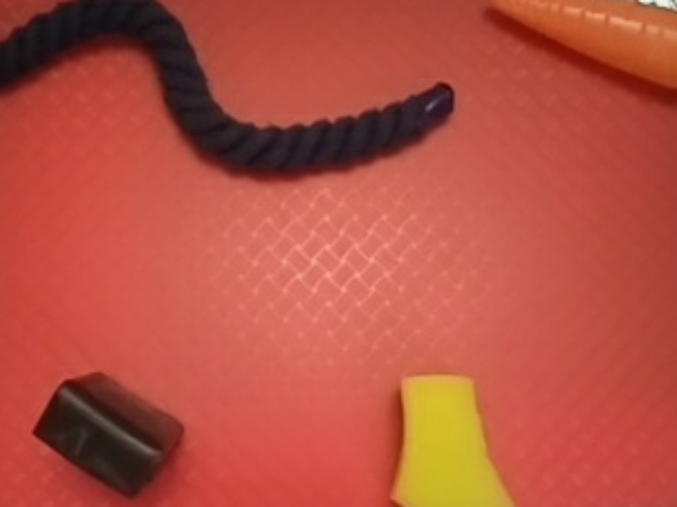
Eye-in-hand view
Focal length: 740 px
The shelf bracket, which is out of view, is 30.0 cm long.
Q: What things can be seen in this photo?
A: A dark twisted rope, a black block, a yellow object and an orange tapered object are on a red textured surface.
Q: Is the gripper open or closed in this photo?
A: It can't be told, because no gripper jaws are clearly visible.
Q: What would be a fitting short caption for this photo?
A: Assorted objects on a red surface
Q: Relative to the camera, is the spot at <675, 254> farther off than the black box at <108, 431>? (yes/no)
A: Yes
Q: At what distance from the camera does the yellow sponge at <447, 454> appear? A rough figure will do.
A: Approx. 11 in
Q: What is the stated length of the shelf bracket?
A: 30.0 cm
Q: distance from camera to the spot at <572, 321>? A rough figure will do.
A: Approx. 12 in
